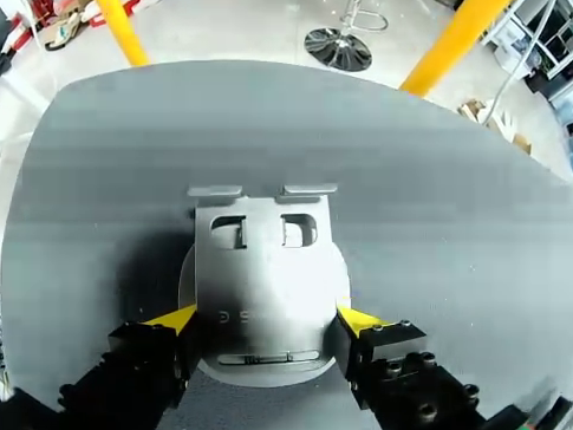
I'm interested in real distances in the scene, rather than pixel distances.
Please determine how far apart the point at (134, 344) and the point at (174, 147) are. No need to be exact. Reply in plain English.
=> I get 11 centimeters.
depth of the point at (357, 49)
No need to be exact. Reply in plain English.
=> Its depth is about 113 centimeters.
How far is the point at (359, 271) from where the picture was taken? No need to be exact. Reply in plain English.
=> I'd say 13 centimeters.
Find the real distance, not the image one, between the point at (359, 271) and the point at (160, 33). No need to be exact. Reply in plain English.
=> It comes to 162 centimeters.
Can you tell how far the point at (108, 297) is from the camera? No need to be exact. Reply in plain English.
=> I'd estimate 11 centimeters.
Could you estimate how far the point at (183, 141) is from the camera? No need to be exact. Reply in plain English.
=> Estimated at 13 centimeters.
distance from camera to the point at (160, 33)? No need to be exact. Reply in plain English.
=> Maybe 104 centimeters.
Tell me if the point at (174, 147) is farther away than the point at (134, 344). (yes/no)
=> yes
